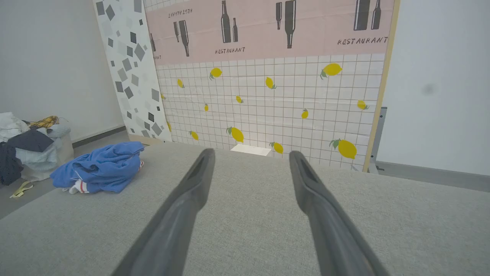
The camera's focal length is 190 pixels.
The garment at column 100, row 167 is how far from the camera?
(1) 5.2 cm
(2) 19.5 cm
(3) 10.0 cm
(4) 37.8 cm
(4)
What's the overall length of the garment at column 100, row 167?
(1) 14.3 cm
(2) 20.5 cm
(2)
